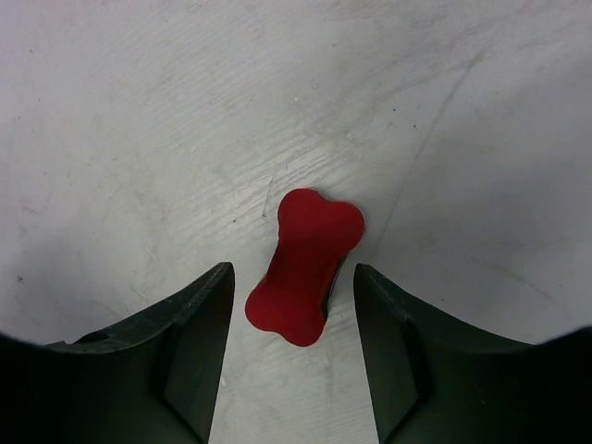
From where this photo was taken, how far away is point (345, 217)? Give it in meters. 0.16 m from the camera.
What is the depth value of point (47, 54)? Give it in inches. Looks like 8 in.
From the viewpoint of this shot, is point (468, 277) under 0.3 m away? Yes.
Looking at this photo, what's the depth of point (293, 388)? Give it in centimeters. About 20 cm from the camera.
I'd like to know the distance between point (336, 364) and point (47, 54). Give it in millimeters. Around 234 mm, point to point.
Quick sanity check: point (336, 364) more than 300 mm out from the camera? No.
